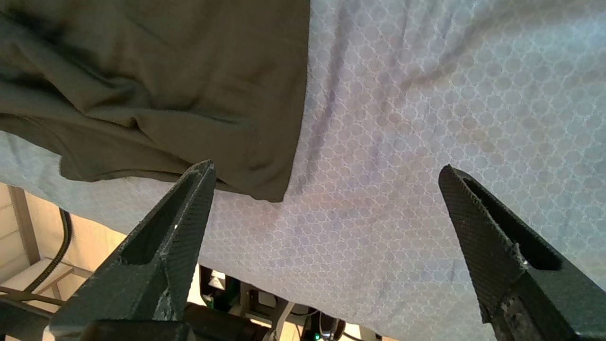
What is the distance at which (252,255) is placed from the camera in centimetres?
24.3

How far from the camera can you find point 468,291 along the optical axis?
190mm

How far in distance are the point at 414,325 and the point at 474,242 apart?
15.5 cm

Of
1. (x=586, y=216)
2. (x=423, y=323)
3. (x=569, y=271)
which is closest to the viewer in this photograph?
(x=569, y=271)

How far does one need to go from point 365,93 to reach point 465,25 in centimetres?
5.3

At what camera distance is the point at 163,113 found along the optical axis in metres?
0.192

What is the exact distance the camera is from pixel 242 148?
189mm

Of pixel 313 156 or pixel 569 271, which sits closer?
pixel 569 271

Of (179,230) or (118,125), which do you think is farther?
(118,125)

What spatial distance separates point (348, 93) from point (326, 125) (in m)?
0.022

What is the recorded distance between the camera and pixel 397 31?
14.6 cm

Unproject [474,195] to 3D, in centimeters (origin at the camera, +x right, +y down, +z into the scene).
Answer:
(5.1, 0.7, 9.1)

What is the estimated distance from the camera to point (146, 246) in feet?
0.246

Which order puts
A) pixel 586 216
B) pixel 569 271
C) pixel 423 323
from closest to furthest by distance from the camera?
pixel 569 271 < pixel 586 216 < pixel 423 323

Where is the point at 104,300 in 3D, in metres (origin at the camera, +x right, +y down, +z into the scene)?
(-0.039, 0.025, 0.059)

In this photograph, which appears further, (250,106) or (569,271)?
(250,106)

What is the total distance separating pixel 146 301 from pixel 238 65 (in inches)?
5.70

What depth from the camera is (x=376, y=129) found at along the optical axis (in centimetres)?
16.9

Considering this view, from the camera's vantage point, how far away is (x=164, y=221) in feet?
0.267

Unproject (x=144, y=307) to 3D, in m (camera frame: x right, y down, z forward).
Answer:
(-0.032, 0.028, 0.062)

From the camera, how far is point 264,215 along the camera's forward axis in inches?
8.62

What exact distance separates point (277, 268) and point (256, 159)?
0.099 m
